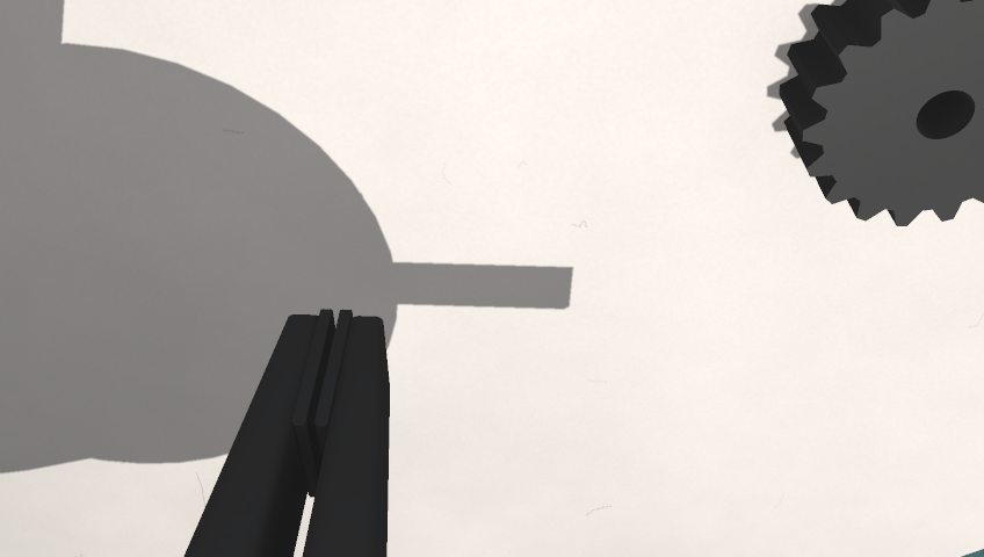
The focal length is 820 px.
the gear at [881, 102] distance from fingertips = 0.094 metres.
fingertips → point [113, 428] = 0.105 metres.
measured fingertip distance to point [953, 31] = 0.104 metres.
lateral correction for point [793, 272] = Right.
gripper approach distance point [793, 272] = 0.035 metres.
